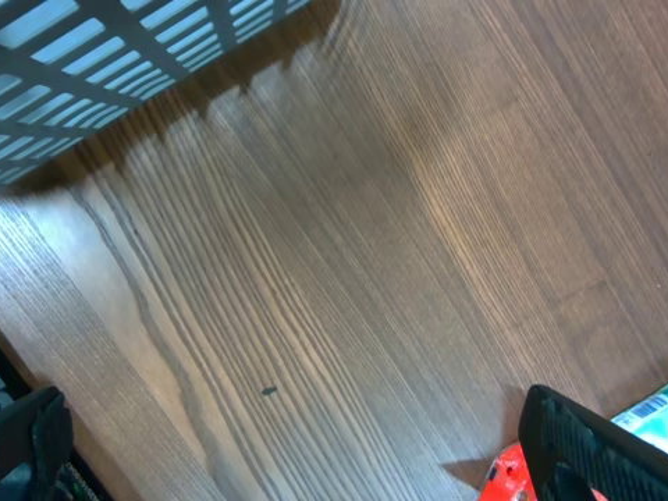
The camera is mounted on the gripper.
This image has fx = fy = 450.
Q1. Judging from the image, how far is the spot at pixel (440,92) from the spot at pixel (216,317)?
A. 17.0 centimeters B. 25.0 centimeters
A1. B.

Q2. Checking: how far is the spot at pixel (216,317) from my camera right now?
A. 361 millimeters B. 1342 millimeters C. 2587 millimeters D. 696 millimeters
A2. A.

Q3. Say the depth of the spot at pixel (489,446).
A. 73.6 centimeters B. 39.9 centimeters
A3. B.

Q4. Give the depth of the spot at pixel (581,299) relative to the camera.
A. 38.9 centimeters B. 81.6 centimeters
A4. A.

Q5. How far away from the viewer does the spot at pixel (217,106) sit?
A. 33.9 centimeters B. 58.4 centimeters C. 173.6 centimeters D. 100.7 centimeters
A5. A.

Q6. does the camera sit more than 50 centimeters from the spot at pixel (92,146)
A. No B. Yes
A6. A.

